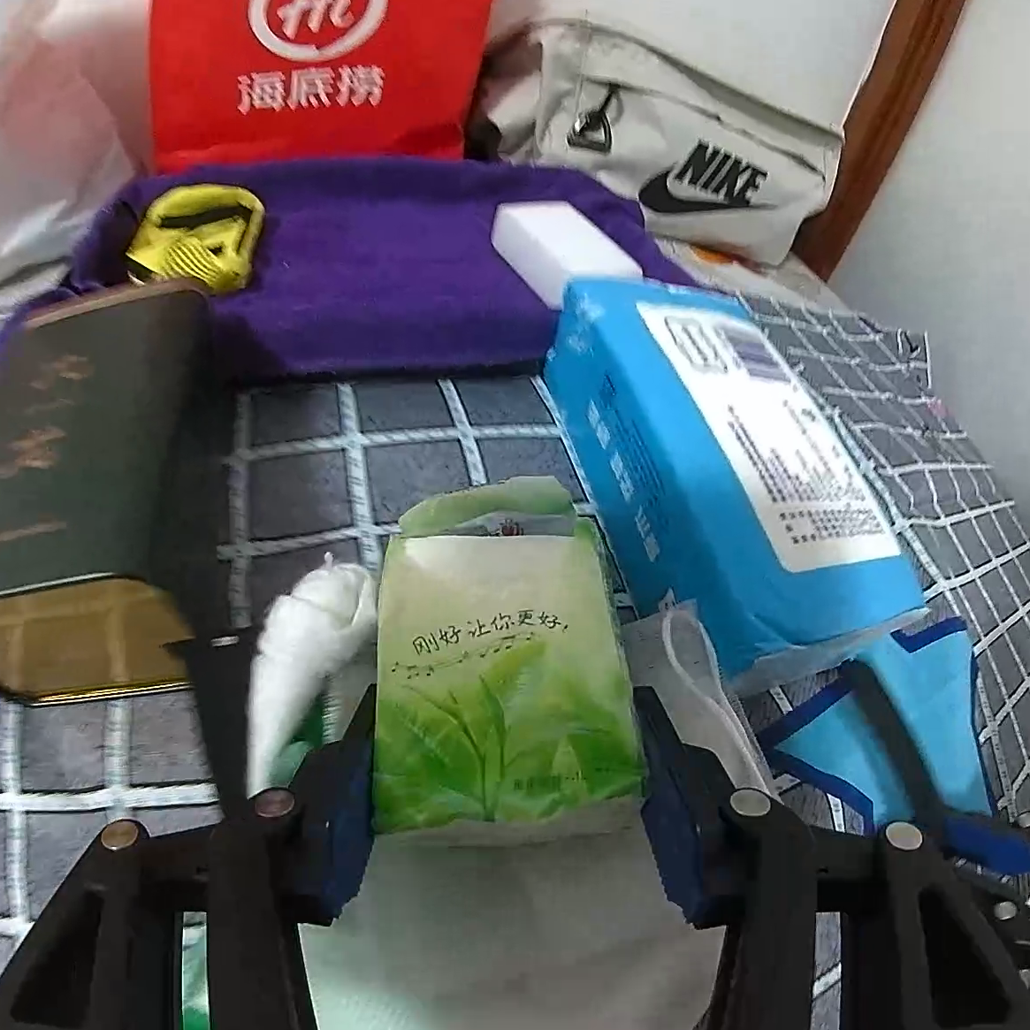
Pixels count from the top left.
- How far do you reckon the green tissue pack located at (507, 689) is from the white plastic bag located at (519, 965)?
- That's roughly 7.0 cm.
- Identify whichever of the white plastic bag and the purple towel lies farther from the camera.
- The farther one is the purple towel.
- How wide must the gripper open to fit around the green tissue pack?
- Looks like 5.1 cm.
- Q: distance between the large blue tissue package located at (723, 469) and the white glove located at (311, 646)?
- Best guess: 11.8 cm.
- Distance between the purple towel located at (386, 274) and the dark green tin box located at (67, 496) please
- About 21.7 cm apart.
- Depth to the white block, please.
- Somewhere near 25.5 cm.
